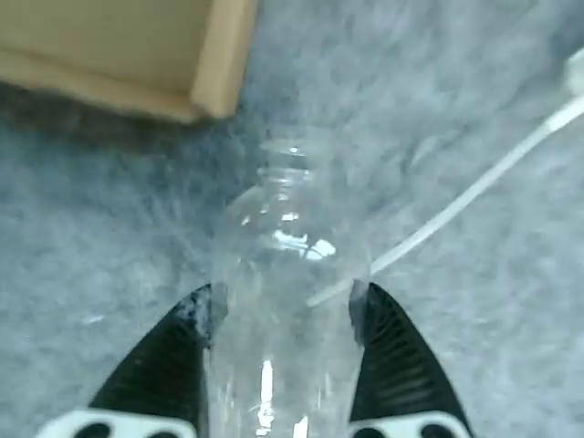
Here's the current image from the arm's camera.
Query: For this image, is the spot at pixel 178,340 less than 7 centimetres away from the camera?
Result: No
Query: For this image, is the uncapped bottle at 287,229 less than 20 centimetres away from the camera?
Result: Yes
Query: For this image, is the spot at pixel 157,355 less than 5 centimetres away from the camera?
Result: No
